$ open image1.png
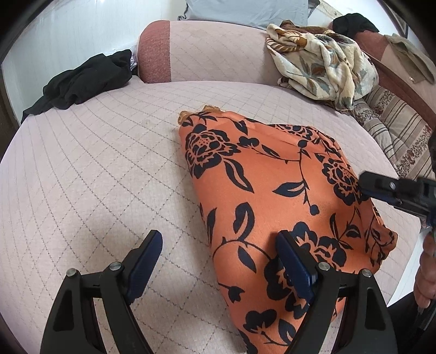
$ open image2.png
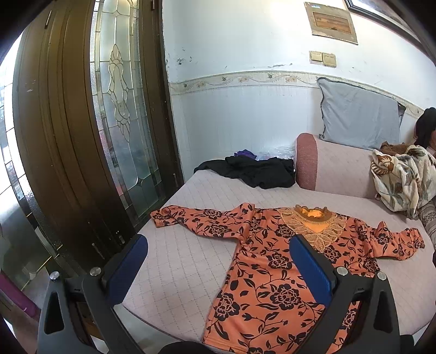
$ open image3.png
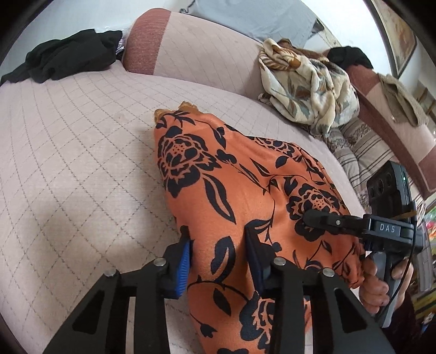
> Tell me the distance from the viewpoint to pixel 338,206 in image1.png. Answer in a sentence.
The distance between the camera and pixel 338,206 in image1.png comes out to 15.2 cm.
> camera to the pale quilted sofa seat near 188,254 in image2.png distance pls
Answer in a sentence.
The pale quilted sofa seat near 188,254 in image2.png has a depth from the camera of 45.3 cm.
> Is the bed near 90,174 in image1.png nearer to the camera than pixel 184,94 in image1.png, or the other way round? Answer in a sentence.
The nearer to the camera, of pixel 184,94 in image1.png and the bed near 90,174 in image1.png, is the bed near 90,174 in image1.png.
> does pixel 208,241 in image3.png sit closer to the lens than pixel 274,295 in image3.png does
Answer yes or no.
No
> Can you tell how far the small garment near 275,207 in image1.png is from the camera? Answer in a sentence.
From the lens, the small garment near 275,207 in image1.png is about 13.2 cm away.
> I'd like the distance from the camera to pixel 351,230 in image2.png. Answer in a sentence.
Along the camera's viewing axis, pixel 351,230 in image2.png is 43.9 cm out.
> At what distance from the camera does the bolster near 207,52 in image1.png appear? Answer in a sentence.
The depth of the bolster near 207,52 in image1.png is 38.9 cm.
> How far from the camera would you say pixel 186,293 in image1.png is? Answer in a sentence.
Measured from the camera, pixel 186,293 in image1.png is 13.4 cm away.
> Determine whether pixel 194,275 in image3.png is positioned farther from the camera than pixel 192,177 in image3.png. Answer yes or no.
No
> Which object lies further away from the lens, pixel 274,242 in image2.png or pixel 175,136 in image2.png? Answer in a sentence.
Depth comparison of pixel 274,242 in image2.png and pixel 175,136 in image2.png: the farther is pixel 175,136 in image2.png.
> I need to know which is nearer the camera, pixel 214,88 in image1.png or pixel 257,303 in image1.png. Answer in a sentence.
Of pixel 257,303 in image1.png and pixel 214,88 in image1.png, the one nearer the lens is pixel 257,303 in image1.png.
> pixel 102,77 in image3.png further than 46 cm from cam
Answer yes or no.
No
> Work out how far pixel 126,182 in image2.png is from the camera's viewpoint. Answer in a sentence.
The camera sees pixel 126,182 in image2.png at a depth of 86.6 cm.
